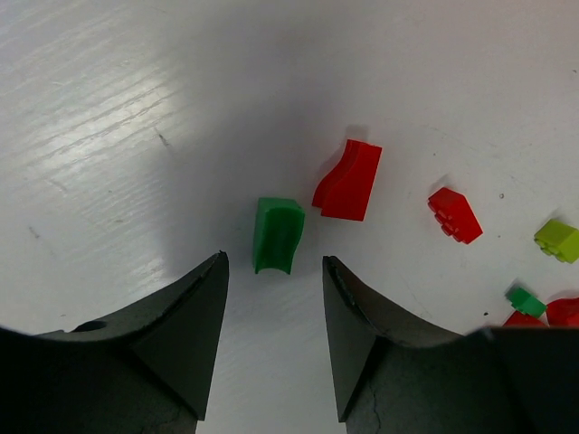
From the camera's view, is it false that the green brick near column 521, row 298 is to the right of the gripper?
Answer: no
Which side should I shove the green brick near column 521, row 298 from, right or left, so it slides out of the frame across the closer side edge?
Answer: left
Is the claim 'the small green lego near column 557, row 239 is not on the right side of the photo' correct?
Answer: no
